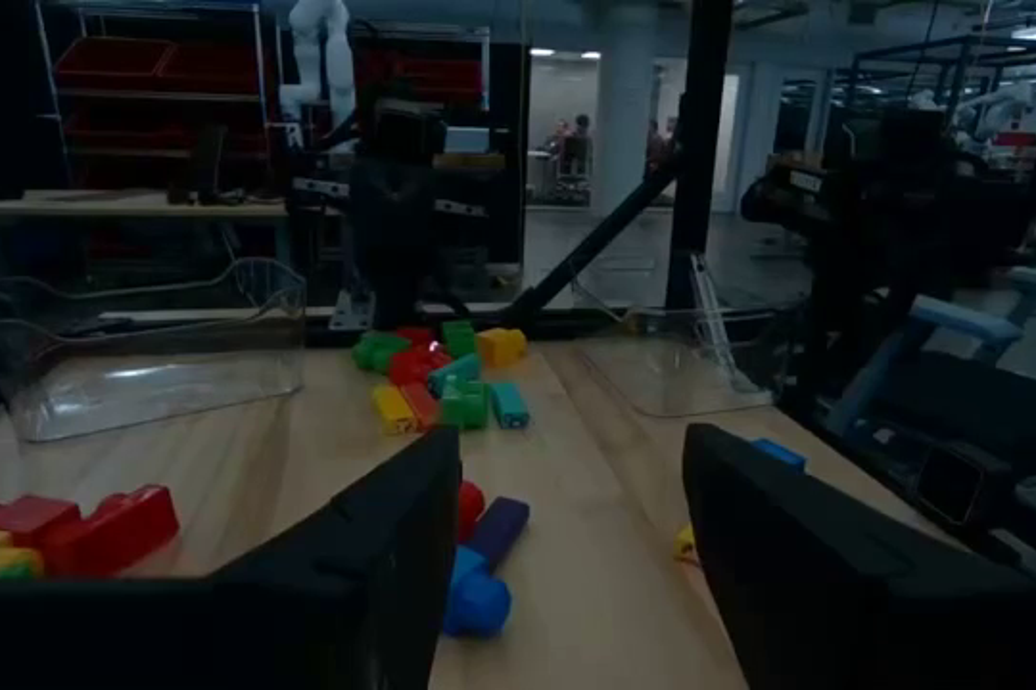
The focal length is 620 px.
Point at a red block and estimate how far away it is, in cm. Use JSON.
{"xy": [104, 543], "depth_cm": 34.7}
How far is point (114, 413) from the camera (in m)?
0.545
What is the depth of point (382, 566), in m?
0.065
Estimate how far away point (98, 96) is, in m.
3.620
